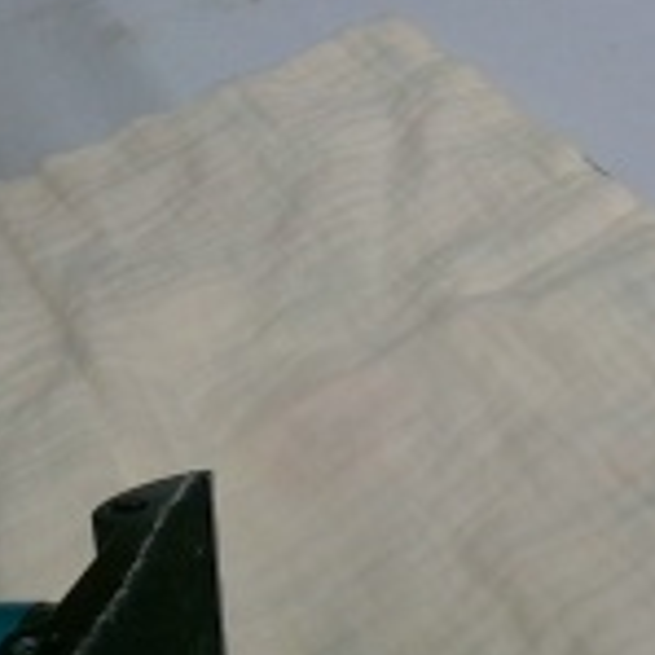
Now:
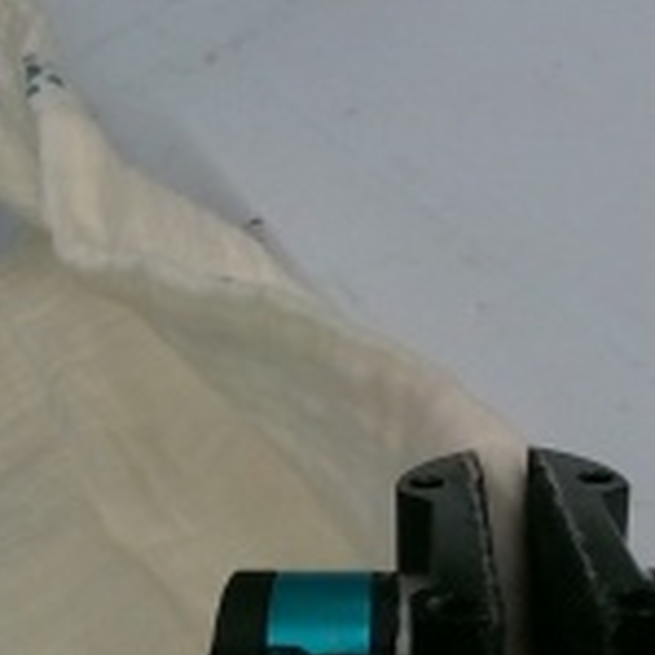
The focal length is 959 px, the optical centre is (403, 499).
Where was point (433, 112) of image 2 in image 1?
[487, 88]
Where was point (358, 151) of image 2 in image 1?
[409, 118]
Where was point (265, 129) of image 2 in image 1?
[311, 83]
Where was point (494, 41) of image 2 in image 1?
[552, 24]
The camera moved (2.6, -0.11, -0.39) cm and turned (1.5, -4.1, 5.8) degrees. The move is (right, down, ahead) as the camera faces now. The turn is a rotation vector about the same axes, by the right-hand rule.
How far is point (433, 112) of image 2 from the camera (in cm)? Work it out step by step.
Same point in image 1: (487, 88)
Lens distortion: small
Corrected for the turn = (487, 88) rotated by (-1.5, 4.1, -5.8) degrees = (515, 105)
Disparity in x = 515 - 433 = 82 px
Pixels from centre = 515 - 403 = 112 px
Depth = (focal length * move right - pixels from centre * move ahead) / disparity = (959 * 2.6 - 112 * (-0.39)) / 82 = (2493.4 - (-43.68)) / 82 = 2537.08 / 82 = 30.9 cm
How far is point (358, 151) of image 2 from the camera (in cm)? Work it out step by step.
Same point in image 1: (409, 118)
Lens distortion: small
Corrected for the turn = (409, 118) rotated by (-1.5, 4.1, -5.8) degrees = (440, 144)
Disparity in x = 440 - 358 = 82 px
Pixels from centre = 440 - 403 = 37 px
Depth = (focal length * move right - pixels from centre * move ahead) / disparity = (959 * 2.6 - 37 * (-0.39)) / 82 = (2493.4 - (-14.43)) / 82 = 2507.83 / 82 = 30.6 cm
